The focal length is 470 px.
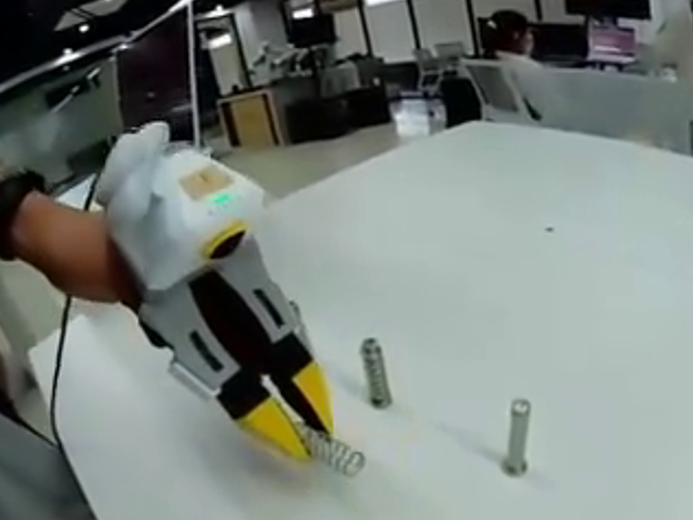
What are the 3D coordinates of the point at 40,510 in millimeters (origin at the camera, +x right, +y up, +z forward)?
(-251, -186, 274)

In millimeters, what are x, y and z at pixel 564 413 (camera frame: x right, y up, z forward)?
(160, -103, 297)

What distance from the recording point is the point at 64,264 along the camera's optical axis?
244 millimetres

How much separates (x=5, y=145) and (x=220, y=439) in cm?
644.5

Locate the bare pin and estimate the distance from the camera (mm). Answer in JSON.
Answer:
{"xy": [514, 437], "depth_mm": 250}

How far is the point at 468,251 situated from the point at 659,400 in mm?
295

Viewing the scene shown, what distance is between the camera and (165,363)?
453mm

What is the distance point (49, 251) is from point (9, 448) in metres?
0.207

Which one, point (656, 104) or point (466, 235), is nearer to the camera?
point (466, 235)

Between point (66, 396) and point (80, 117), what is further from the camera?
point (80, 117)

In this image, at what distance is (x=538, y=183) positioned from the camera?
2.387 feet

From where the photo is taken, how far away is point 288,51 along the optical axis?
5.170m

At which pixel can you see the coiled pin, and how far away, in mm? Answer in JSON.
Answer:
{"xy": [376, 371], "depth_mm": 324}

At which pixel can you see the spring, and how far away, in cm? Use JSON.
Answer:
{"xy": [336, 455], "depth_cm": 25.4}

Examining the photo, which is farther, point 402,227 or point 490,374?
point 402,227

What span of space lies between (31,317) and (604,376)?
3.227 meters

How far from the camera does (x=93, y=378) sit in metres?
0.458

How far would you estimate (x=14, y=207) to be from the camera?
0.249 meters

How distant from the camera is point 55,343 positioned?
56.2 centimetres

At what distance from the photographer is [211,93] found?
5.670 m
